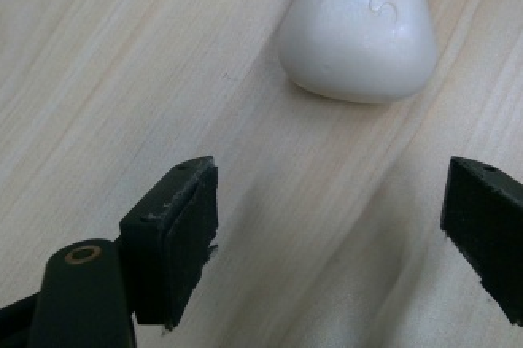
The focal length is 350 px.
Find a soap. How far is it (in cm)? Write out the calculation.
Location: (360, 34)
Endpoints: (278, 35), (433, 35)
Size in pixels = 433 - 278 = 155 px
Physical size: about 5.0 cm
Depth = focal length * physical size / size in pixels = 350 * 5.0 / 155 = 11.3 cm
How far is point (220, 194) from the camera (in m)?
0.125
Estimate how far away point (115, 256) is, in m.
0.063
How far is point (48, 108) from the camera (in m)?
0.130
